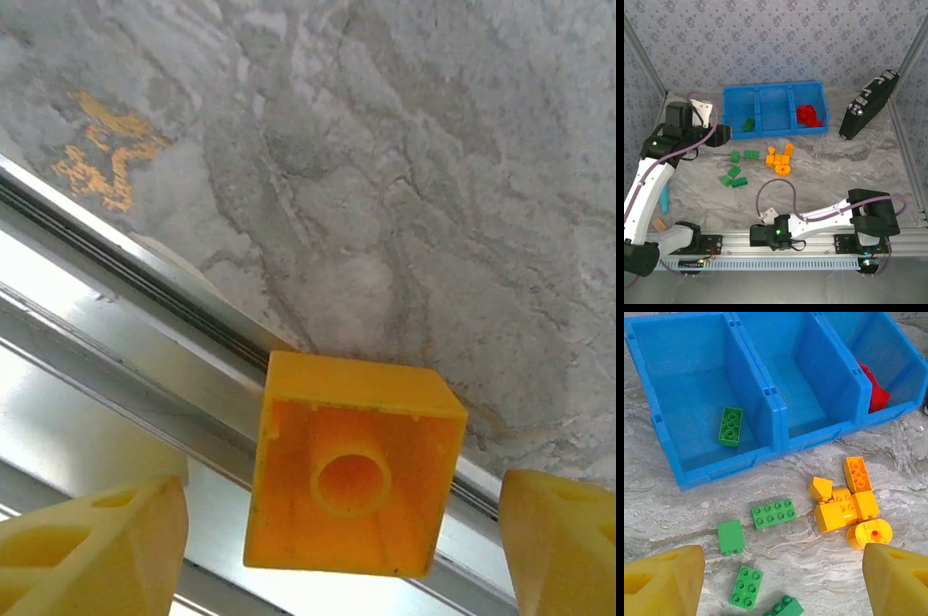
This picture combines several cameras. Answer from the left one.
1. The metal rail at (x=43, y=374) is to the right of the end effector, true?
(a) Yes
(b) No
b
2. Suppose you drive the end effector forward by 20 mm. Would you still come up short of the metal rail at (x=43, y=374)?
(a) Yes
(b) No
b
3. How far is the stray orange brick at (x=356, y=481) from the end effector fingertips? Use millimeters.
10 mm
